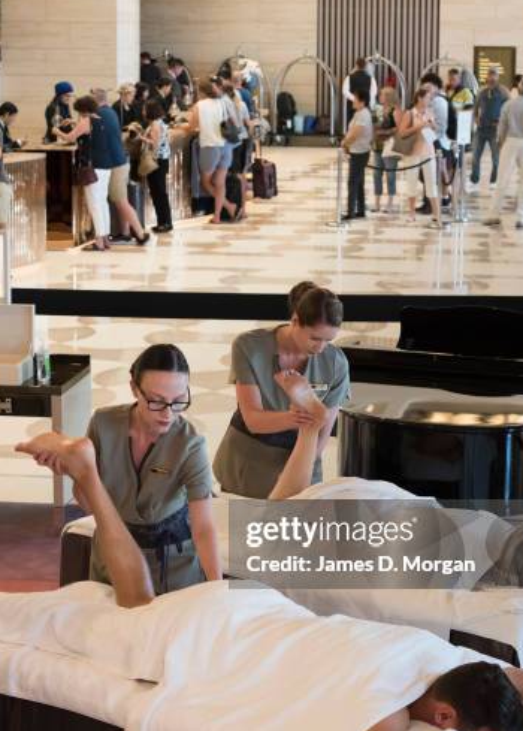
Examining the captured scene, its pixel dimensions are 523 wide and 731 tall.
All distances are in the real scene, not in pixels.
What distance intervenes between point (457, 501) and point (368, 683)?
1985 mm

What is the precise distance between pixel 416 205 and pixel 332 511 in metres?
16.4

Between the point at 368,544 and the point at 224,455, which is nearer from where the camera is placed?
the point at 368,544

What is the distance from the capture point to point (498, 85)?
21034mm

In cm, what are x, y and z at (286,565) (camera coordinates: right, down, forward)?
(6, 49, 397)

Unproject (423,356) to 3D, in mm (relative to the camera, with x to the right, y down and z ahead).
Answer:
(710, -39, 7070)

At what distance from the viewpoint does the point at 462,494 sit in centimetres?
566

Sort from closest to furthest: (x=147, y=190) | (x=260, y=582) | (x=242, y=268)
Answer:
(x=260, y=582) → (x=242, y=268) → (x=147, y=190)

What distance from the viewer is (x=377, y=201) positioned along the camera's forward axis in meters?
19.8

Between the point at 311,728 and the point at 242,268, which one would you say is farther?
the point at 242,268

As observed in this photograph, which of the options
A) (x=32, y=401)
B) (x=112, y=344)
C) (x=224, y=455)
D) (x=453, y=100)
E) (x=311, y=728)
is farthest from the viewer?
(x=453, y=100)

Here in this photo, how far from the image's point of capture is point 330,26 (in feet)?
108

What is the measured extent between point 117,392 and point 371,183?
1408 cm

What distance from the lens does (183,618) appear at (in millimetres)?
3486

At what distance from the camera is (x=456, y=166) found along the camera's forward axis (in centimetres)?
1893

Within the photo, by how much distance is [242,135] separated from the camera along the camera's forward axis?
18.2 metres

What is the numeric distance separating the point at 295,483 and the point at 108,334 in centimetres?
711

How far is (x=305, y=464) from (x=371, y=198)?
1698 cm

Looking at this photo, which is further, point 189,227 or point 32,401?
point 189,227

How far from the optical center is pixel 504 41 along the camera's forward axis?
32284 mm

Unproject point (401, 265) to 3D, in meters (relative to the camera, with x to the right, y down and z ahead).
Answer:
(1.29, -0.93, 14.94)

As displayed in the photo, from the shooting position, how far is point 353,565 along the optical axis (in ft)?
13.3

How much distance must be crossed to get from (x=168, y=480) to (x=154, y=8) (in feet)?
97.7
